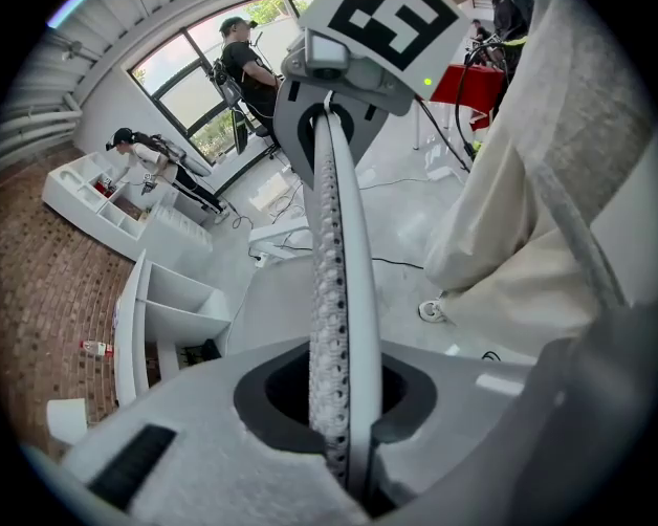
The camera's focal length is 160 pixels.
Please determine whether the spot at pixel <223, 293> is closer to the camera than the spot at pixel <224, 145>. Yes.
Depth estimate for the spot at pixel <301, 211>, please. Roughly is fine. Tell me briefly. The depth of the spot at pixel <301, 211> is 1.3 m.
Depth estimate for the spot at pixel <403, 155>, please. Roughly is fine. Use a full sentence. Looking through the camera, the spot at pixel <403, 155> is about 1.2 m away.
Figure out whether the spot at pixel <184, 244> or the spot at pixel <227, 181> is nearer the camera. Use a full sentence. Looking at the spot at pixel <227, 181> and the spot at pixel <184, 244>, what sits nearer the lens is the spot at pixel <184, 244>.
how far away is the spot at pixel <242, 268> from the camera in this shot
Roughly is fine. Use a full sentence. The distance between the lens and the spot at pixel <242, 268> is 1.3 m.
Measure the straight-line distance from the spot at pixel <227, 181> to the spot at pixel <242, 268>. Roughly is fine. Use a full sentence. A string stretched from the spot at pixel <227, 181> to the spot at pixel <242, 268> would measure 1.8 m.
